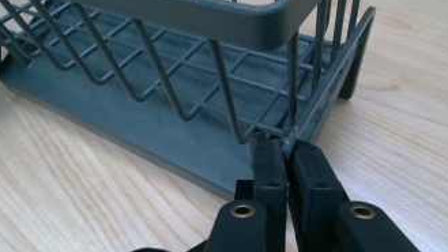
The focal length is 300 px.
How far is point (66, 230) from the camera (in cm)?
15.7
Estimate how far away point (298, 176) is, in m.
0.09
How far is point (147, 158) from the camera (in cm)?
16.2
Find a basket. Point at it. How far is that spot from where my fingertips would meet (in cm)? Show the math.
Where the fingertips would meet: at (284, 172), depth: about 11.2 cm
Basket: at (252, 66), depth: about 16.6 cm
Ahead = object depth - fingertip depth = 16.6 - 11.2 = 5.4 cm
Right of the fingertips: about -1.4 cm
Down from the fingertips: about -5.6 cm
Straight-line distance = sqrt(ahead^2 + right^2 + down^2) = sqrt(5.4^2 + (-1.4)^2 + (-5.6)^2) = 7.9 cm
